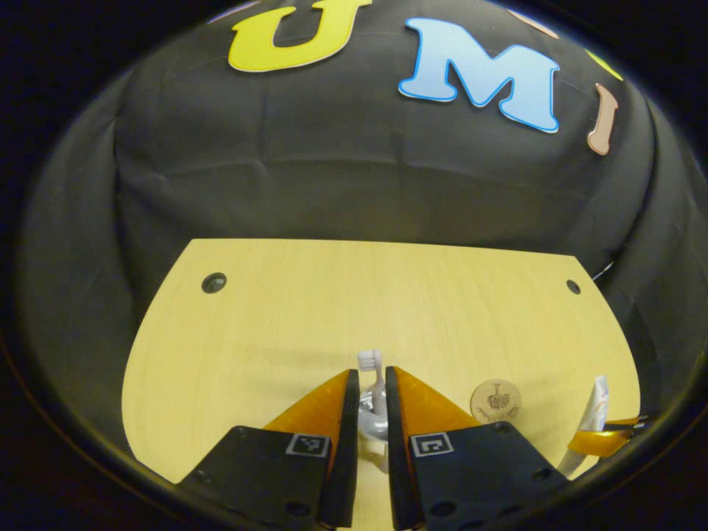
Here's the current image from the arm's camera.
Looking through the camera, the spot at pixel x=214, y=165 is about 19.5 inches away.
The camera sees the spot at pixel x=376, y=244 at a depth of 21.6 inches.
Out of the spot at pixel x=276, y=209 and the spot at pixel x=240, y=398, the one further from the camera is the spot at pixel x=276, y=209.
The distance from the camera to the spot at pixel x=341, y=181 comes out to 20.6 inches.
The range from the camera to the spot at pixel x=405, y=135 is 17.7 inches.
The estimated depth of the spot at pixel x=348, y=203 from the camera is 21.9 inches.
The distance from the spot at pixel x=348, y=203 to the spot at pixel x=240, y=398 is 20.1 inches.
